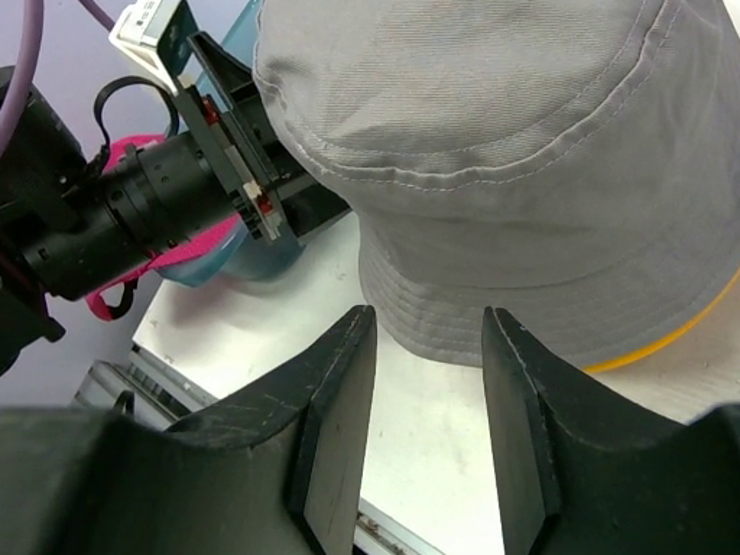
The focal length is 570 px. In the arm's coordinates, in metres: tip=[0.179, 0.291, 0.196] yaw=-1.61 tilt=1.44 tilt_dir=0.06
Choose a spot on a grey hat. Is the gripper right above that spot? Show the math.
Grey hat: at (513, 74)
Spot straight below the gripper: (652, 440)
Error right in the image ~ 0.038 m (measured in the arm's xy plane; from this camera angle, the point appears left of the landing spot)
Error up in the image ~ 0.059 m
Image right, in the arm's axes = (cos(yaw), sin(yaw)) = (cos(-1.61), sin(-1.61)) = (-0.039, -0.999)
Image up, in the arm's axes = (-sin(yaw), cos(yaw)) = (0.999, -0.039)
Move = error right * image right + error up * image up = 0.038 * (-0.039, -0.999) + 0.059 * (0.999, -0.039) = (0.057, -0.040) m
Target = tip + move = (0.179, 0.291) + (0.057, -0.040) = (0.236, 0.251) m
Distance to move = sqrt(0.057**2 + (-0.040)**2) = 0.070 m
Lined up (within 0.02 m)? 0.070 >= 0.02, so no
